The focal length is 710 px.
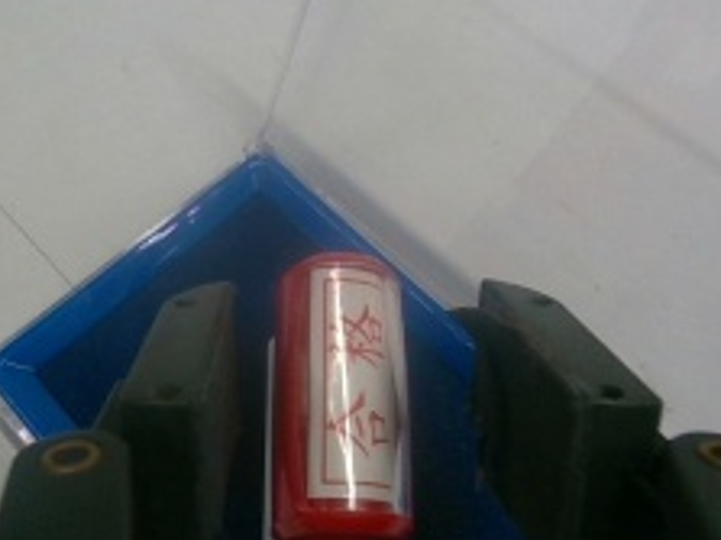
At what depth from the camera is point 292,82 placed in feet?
0.667

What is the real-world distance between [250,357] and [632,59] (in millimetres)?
149

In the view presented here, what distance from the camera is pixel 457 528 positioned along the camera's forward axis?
0.138 m

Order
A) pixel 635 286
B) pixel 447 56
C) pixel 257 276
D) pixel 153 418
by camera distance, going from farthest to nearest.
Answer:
pixel 447 56 > pixel 635 286 > pixel 257 276 > pixel 153 418

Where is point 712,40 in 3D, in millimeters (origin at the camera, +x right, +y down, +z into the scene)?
(105, -69, 224)

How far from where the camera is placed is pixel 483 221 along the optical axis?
188 mm

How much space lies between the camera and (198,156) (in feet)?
0.620

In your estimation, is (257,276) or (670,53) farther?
(670,53)

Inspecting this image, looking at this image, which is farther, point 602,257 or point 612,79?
point 612,79

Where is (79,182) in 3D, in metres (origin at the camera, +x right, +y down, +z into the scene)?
(-0.075, -0.023, 0.182)

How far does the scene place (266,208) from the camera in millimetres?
166

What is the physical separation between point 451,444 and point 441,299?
4.2 cm

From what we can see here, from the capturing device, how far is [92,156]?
186 millimetres

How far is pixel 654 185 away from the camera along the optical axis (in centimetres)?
19.8

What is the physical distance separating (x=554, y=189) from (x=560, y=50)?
0.050 m

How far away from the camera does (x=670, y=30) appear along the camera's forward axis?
0.225 metres

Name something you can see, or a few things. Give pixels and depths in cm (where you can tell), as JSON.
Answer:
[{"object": "red stamp", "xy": [344, 399]}, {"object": "blue tray", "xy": [95, 357], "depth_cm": 14.5}, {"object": "open clear lid", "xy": [641, 121]}]

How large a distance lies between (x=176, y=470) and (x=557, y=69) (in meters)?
0.180
